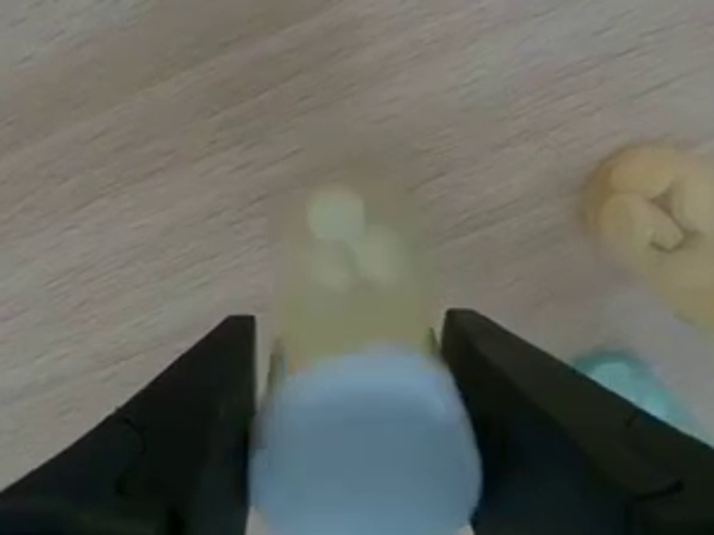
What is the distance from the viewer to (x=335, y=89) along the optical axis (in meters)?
0.133

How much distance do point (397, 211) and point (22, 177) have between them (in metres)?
0.068

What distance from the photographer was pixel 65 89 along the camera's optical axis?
129mm

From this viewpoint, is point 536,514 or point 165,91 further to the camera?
point 165,91

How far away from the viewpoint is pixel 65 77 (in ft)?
0.421

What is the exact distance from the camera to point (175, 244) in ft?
0.464

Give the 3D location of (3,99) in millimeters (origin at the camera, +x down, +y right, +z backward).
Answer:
(-29, -62, -129)

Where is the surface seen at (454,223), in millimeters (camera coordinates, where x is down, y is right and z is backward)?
(-8, 17, -144)

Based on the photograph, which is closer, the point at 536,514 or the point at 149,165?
the point at 536,514

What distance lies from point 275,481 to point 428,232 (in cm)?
6.9

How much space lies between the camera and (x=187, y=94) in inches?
5.18

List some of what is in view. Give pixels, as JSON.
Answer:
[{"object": "yellow medicine bottle", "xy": [337, 297]}]

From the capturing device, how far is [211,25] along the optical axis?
0.127m

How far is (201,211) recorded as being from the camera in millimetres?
140

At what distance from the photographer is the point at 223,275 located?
0.474 ft
